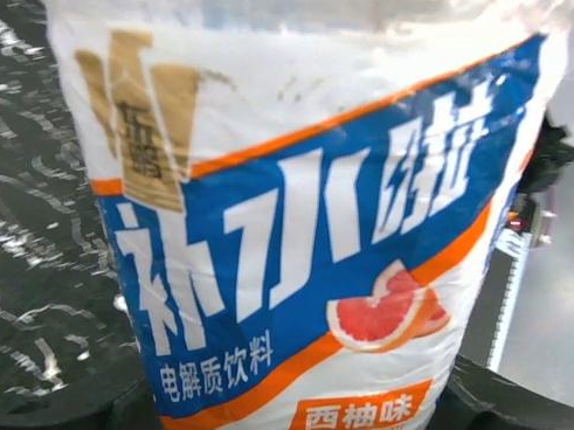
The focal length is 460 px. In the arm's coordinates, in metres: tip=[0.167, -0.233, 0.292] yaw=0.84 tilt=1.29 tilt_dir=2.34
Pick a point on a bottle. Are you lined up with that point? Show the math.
Bottle: at (308, 150)
Spot straight below the gripper: (299, 325)
Offset right in the image ≈ -0.025 m
Offset up in the image ≈ -0.010 m (measured in the arm's xy plane; from this camera angle, the point appears above the landing spot)
Image right, in the arm's axes = (cos(yaw), sin(yaw)) = (cos(0.84), sin(0.84)) = (0.667, 0.745)
Image up, in the arm's axes = (-sin(yaw), cos(yaw)) = (-0.745, 0.667)
Move = offset right × image right + offset up × image up = -0.025 × (0.667, 0.745) + (-0.010) × (-0.745, 0.667) = (-0.009, -0.025) m
New position = tip + move = (0.167, -0.233) + (-0.009, -0.025) = (0.158, -0.258) m
Length of the move = √((-0.009)² + (-0.025)²) = 0.027 m
Lined up (within 0.02 m)? 0.027 ≥ 0.02, so no
